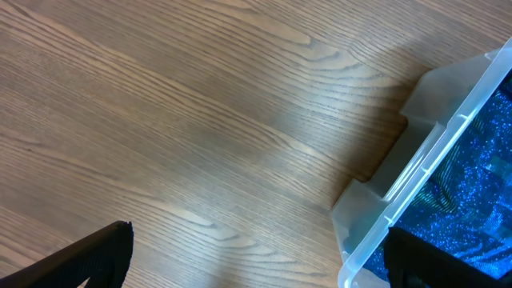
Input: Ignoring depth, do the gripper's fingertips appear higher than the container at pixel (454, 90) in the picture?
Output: No.
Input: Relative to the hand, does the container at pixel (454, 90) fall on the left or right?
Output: Looks like right.
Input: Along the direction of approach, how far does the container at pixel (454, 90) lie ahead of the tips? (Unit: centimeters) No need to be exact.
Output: 17 centimeters forward.
